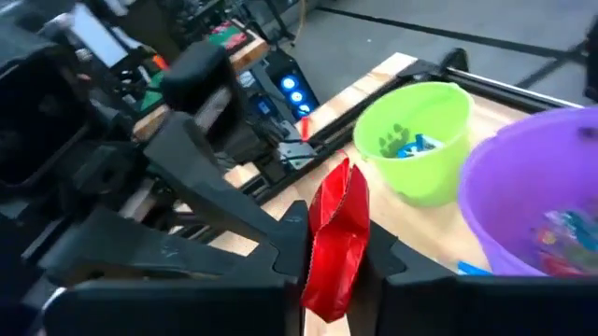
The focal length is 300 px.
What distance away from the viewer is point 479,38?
2083mm

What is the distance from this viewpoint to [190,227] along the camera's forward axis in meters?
0.60

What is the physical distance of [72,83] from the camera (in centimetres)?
12.2

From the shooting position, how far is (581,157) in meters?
0.28

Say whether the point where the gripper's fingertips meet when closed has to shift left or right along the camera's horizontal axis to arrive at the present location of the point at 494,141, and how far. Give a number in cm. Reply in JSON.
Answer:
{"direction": "right", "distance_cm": 17.7}

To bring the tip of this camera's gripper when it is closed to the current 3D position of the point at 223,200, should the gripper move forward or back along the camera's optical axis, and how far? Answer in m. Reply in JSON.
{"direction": "forward", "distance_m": 0.021}

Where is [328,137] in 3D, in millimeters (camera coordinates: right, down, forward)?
(65, -60, 640)

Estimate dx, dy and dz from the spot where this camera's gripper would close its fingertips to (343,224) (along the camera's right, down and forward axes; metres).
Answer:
(0.000, -0.005, -0.039)

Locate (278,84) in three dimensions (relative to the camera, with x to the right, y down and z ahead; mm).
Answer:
(-134, -589, 2190)

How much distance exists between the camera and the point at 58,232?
4.69 inches

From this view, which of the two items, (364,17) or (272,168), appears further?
(364,17)

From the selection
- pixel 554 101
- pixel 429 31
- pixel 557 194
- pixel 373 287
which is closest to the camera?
pixel 373 287

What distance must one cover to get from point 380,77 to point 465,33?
197.2 cm

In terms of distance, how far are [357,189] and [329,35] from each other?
3765 millimetres

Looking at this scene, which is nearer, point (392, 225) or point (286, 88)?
point (392, 225)

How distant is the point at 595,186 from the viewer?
293mm

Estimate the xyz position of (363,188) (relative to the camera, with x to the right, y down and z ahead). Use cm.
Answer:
(1.7, 0.5, 7.6)

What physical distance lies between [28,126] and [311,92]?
222.6 cm

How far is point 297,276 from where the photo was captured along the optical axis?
59 millimetres

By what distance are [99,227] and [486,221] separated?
1.051 feet

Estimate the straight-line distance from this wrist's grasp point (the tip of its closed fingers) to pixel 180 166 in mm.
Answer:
69

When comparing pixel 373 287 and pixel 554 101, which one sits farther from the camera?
pixel 554 101

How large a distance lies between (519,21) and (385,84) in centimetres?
201.6

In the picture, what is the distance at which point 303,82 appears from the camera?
2.22 m

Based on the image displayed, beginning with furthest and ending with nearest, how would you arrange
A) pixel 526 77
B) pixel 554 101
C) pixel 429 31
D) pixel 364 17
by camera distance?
pixel 364 17, pixel 429 31, pixel 526 77, pixel 554 101

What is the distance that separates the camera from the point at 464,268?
1.101 feet

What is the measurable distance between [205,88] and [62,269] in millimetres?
112
